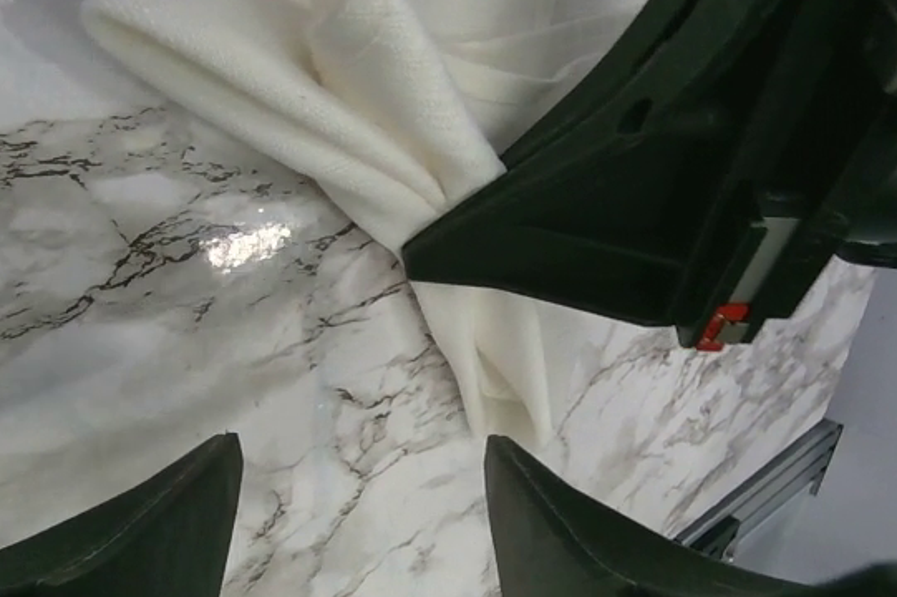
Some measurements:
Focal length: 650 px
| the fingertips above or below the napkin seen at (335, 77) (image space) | below |
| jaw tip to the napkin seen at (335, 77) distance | 0.089m |
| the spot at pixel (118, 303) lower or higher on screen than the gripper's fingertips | higher |
